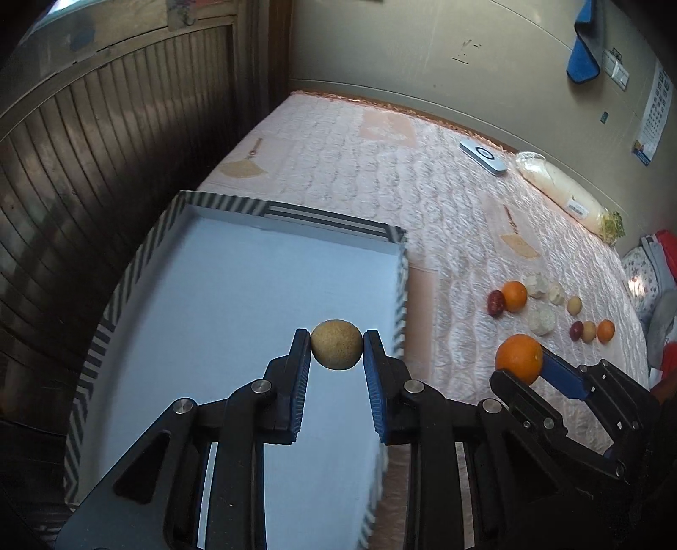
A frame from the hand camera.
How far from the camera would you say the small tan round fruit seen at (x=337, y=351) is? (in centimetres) 11.2
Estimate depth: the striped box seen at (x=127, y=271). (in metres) 0.166
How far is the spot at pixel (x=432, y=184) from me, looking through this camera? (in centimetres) 32.9
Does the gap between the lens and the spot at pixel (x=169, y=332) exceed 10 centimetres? yes
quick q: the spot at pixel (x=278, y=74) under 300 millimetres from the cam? no
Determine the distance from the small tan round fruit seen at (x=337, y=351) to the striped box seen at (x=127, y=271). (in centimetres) 18.5
